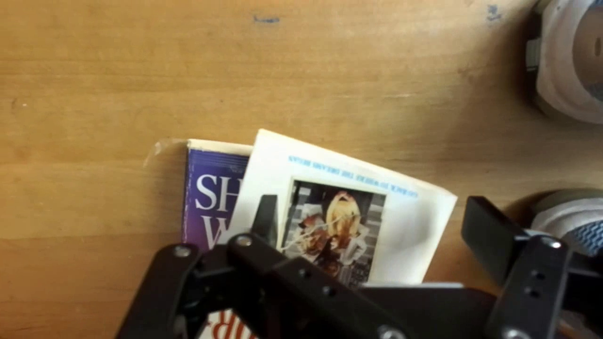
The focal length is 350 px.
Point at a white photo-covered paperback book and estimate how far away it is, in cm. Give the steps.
Pixel: (363, 215)
Edges: (242, 184), (434, 250)
Size in pixels = sqrt((434 - 242)**2 + (250 - 184)**2) = 203 px
Real size ~ 10.2 cm
Distance = focal length * real size / size in pixels = 350 * 10.2 / 203 = 17.6 cm
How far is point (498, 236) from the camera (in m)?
0.13
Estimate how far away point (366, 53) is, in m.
0.20
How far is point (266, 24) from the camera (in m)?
0.20
